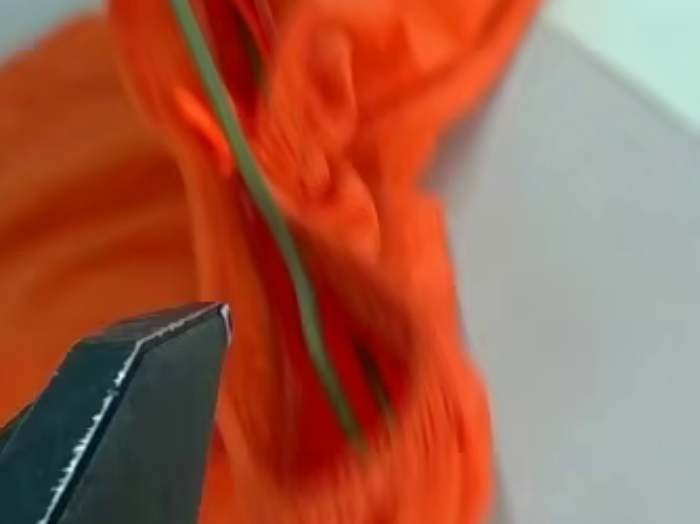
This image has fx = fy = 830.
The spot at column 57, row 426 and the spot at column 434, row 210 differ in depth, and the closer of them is the spot at column 57, row 426.
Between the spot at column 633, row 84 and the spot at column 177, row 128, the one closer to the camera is the spot at column 177, row 128.
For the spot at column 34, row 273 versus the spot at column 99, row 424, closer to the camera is the spot at column 99, row 424.
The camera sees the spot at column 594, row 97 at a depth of 0.35 m.
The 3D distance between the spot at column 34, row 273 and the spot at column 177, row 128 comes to 0.10 m.
